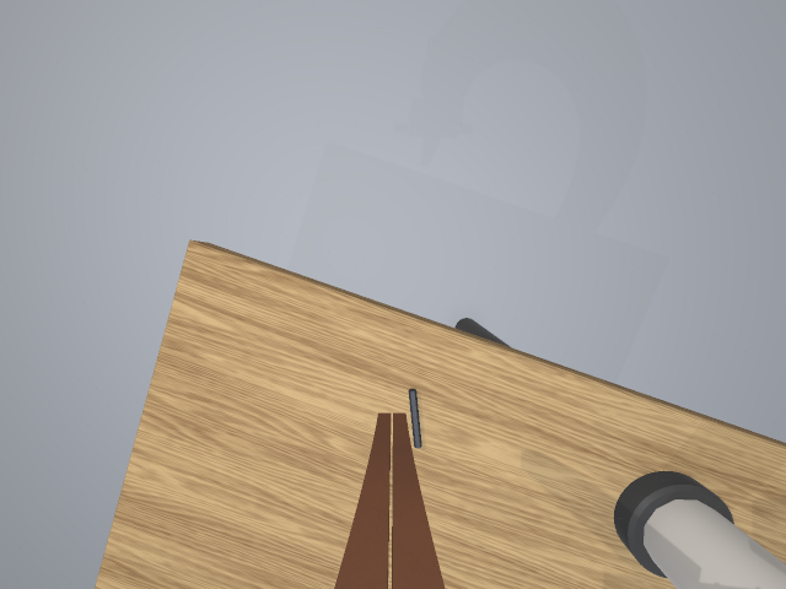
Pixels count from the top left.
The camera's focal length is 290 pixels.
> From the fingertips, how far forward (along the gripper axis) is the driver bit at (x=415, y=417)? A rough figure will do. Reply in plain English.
11 cm forward.
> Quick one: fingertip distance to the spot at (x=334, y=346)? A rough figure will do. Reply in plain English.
The gap is 13 cm.
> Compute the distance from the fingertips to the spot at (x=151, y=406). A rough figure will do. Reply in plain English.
Close to 27 cm.
